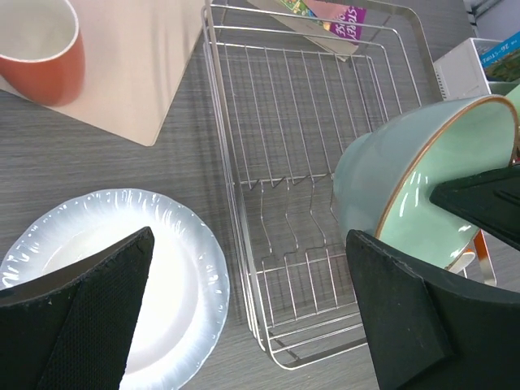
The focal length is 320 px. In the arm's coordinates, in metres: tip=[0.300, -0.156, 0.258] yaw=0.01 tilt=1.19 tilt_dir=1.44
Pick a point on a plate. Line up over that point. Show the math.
Plate: pixel (183, 313)
Going straight down, the gripper lands at: (184, 267)
Gap right in the picture ≈ 0.003 m
Gap up in the picture ≈ -0.047 m
Picture right, in the arm's axes = (cos(yaw), sin(yaw)) = (cos(0.01), sin(0.01)) = (1.000, 0.010)
Picture up, in the arm's axes = (-sin(yaw), cos(yaw)) = (-0.010, 1.000)
Move = gap right × picture right + gap up × picture up = 0.003 × (1.000, 0.010) + (-0.047) × (-0.010, 1.000) = (0.003, -0.047) m
Goal = tip + move = (0.300, -0.156) + (0.003, -0.047) = (0.303, -0.203) m
Length of the move = √(0.003² + (-0.047)²) = 0.047 m
Lined up to begin with (within 0.02 m)? 0.047 ≥ 0.02, so no
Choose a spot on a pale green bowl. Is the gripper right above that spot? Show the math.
Pale green bowl: pixel (463, 148)
Going straight down, the gripper lands at: (184, 267)
Gap right in the picture ≈ 0.124 m
Gap up in the picture ≈ 0.056 m
Picture right, in the arm's axes = (cos(yaw), sin(yaw)) = (cos(0.01), sin(0.01)) = (1.000, 0.010)
Picture up, in the arm's axes = (-sin(yaw), cos(yaw)) = (-0.010, 1.000)
Move = gap right × picture right + gap up × picture up = 0.124 × (1.000, 0.010) + 0.056 × (-0.010, 1.000) = (0.123, 0.057) m
Goal = tip + move = (0.300, -0.156) + (0.123, 0.057) = (0.423, -0.099) m
Length of the move = √(0.123² + 0.057²) = 0.136 m
Lined up (within 0.02 m)? 0.136 ≥ 0.02, so no
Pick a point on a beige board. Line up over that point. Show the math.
Beige board: pixel (140, 41)
Going straight down, the gripper lands at: (184, 267)
Gap right in the picture ≈ -0.074 m
Gap up in the picture ≈ 0.279 m
Picture right, in the arm's axes = (cos(yaw), sin(yaw)) = (cos(0.01), sin(0.01)) = (1.000, 0.010)
Picture up, in the arm's axes = (-sin(yaw), cos(yaw)) = (-0.010, 1.000)
Move = gap right × picture right + gap up × picture up = -0.074 × (1.000, 0.010) + 0.279 × (-0.010, 1.000) = (-0.077, 0.278) m
Goal = tip + move = (0.300, -0.156) + (-0.077, 0.278) = (0.223, 0.122) m
Length of the move = √((-0.077)² + 0.278²) = 0.288 m
Lined up to begin with (within 0.02 m)? 0.288 ≥ 0.02, so no
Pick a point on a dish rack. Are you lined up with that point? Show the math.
Dish rack: pixel (293, 101)
Going straight down, the gripper lands at: (184, 267)
Gap right in the picture ≈ 0.144 m
Gap up in the picture ≈ 0.246 m
Picture right, in the arm's axes = (cos(yaw), sin(yaw)) = (cos(0.01), sin(0.01)) = (1.000, 0.010)
Picture up, in the arm's axes = (-sin(yaw), cos(yaw)) = (-0.010, 1.000)
Move = gap right × picture right + gap up × picture up = 0.144 × (1.000, 0.010) + 0.246 × (-0.010, 1.000) = (0.142, 0.247) m
Goal = tip + move = (0.300, -0.156) + (0.142, 0.247) = (0.442, 0.091) m
Length of the move = √(0.142² + 0.247²) = 0.285 m
Lined up (within 0.02 m)? 0.285 ≥ 0.02, so no
